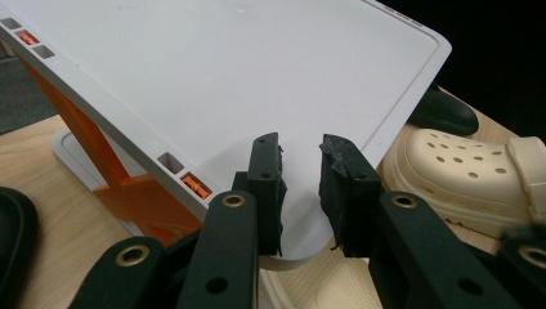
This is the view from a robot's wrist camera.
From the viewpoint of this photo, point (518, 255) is 57 mm away.
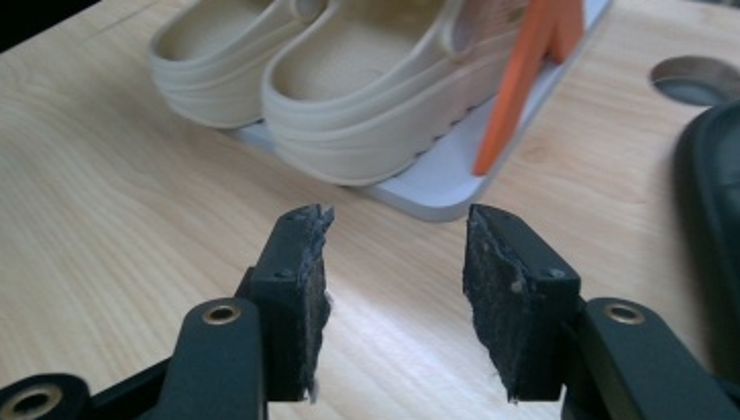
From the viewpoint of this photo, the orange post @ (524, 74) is 218 mm away.
